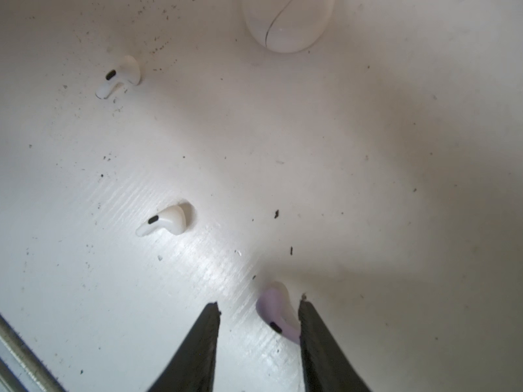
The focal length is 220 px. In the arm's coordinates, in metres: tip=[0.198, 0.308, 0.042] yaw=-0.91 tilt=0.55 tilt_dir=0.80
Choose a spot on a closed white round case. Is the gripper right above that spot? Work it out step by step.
Closed white round case: at (288, 23)
Where the gripper would land: (259, 288)
Error right in the picture ≈ 0.016 m
Error up in the picture ≈ 0.132 m
Picture right, in the arm's axes = (cos(yaw), sin(yaw)) = (cos(-0.91), sin(-0.91)) = (0.614, -0.790)
Picture up, in the arm's axes = (-sin(yaw), cos(yaw)) = (0.790, 0.614)
Move = error right · picture right + error up · picture up = 0.016 · (0.614, -0.790) + 0.132 · (0.790, 0.614) = (0.114, 0.068) m
Target = tip + move = (0.198, 0.308) + (0.114, 0.068) = (0.312, 0.376) m
Length of the move = √(0.114² + 0.068²) = 0.133 m
Lined up (within 0.02 m)? 0.133 ≥ 0.02, so no
